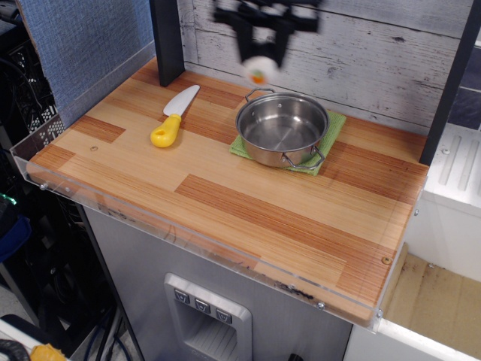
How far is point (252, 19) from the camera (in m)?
0.41
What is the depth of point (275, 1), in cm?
38.8
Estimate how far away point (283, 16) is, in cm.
39.9
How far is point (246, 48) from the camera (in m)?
0.42
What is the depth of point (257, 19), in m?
0.41
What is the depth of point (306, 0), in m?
0.39
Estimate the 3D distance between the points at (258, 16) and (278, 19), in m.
0.02
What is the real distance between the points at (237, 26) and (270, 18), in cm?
3.0
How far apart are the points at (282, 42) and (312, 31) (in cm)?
2.8
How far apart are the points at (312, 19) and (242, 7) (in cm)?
6.3
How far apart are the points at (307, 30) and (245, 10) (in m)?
0.06
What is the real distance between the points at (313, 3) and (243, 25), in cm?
6.4
